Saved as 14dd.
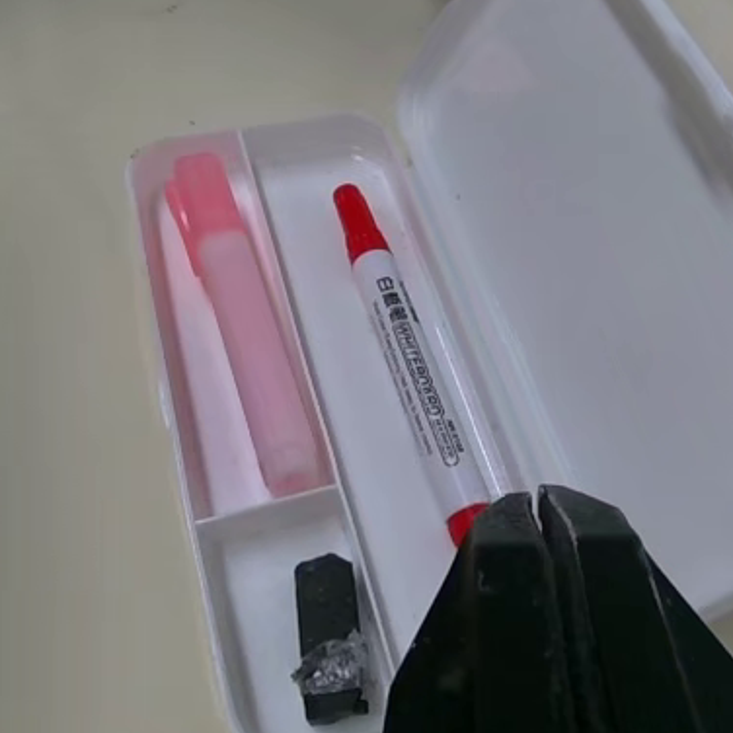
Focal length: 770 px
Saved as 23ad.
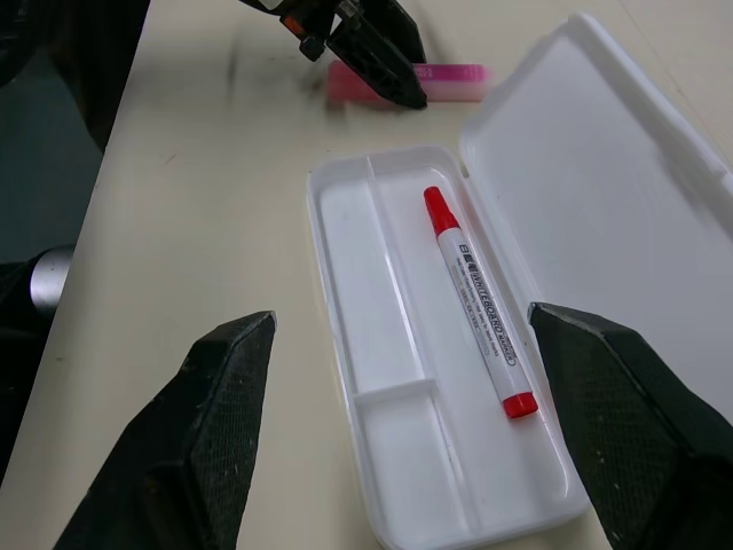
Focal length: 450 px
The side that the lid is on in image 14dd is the right.
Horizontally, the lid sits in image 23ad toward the right.
